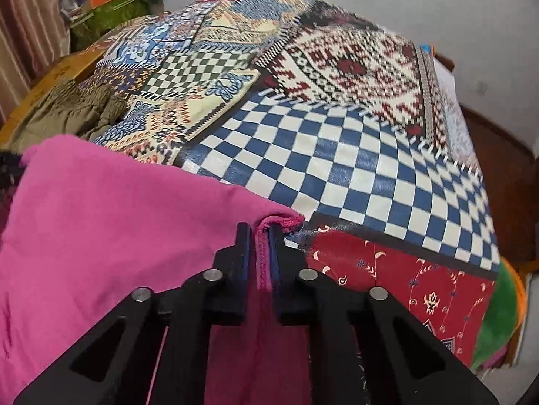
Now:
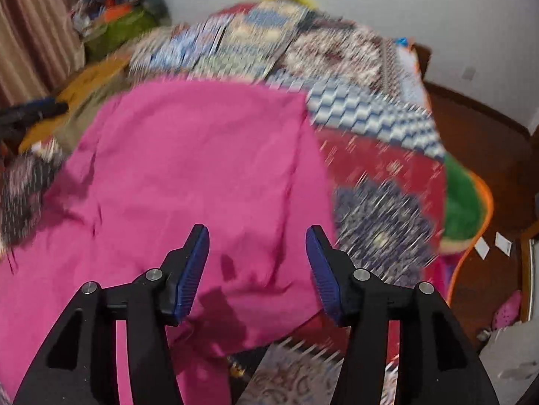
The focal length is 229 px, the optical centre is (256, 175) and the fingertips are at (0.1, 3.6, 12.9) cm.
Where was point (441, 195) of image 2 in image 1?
[478, 326]
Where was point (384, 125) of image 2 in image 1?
[435, 215]
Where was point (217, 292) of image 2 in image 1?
out of view
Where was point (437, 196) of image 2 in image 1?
[473, 331]
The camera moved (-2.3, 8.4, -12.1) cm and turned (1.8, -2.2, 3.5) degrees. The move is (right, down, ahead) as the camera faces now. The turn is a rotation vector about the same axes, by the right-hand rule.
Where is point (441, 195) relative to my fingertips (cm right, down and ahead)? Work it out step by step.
In image 1: (478, 326)
Lens distortion: too large to triangulate
Depth ≈ 19.5 cm
Right of the camera ≈ 20.9 cm
Down from the camera ≈ 2.3 cm
Offset = (right, down, depth) - fingertips = (20.9, 2.3, 19.5) - (0.1, 3.6, 12.9) = (20.8, -1.3, 6.6) cm
Between the fingers? no
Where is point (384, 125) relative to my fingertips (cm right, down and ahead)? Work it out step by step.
In image 1: (435, 215)
Lens distortion: too large to triangulate
Depth ≈ 24.7 cm
Right of the camera ≈ 15.9 cm
Down from the camera ≈ -6.2 cm
Offset = (right, down, depth) - fingertips = (15.9, -6.2, 24.7) - (0.1, 3.6, 12.9) = (15.8, -9.8, 11.8) cm
Between the fingers? no
